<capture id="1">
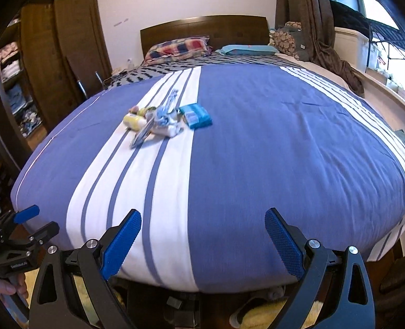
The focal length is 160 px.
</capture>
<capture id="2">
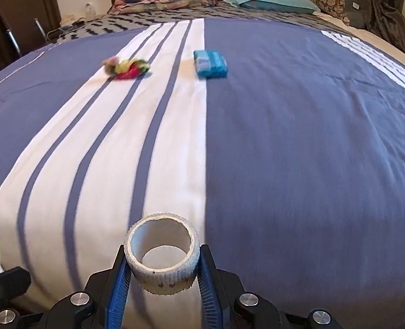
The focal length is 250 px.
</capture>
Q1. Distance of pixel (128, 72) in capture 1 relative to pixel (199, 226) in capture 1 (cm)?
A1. 209.0 cm

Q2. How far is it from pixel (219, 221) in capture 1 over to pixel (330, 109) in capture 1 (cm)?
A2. 41.4 cm

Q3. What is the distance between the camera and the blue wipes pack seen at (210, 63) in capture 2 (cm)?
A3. 33.2 cm

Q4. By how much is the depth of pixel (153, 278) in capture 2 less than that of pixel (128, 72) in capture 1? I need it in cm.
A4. 150.6 cm

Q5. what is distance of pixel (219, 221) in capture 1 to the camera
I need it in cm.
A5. 15.0 cm

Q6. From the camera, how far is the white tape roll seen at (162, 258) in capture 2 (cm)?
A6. 11.9 cm

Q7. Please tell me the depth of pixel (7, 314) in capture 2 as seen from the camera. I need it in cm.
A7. 4.7 cm

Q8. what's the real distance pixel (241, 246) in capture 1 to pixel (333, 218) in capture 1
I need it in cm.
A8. 11.4 cm

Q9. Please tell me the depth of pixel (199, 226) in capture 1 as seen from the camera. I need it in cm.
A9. 15.1 cm

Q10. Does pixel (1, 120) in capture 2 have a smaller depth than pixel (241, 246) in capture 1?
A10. nope

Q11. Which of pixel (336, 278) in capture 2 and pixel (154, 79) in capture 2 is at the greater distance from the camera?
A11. pixel (154, 79) in capture 2

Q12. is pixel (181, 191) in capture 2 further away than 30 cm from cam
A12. nope

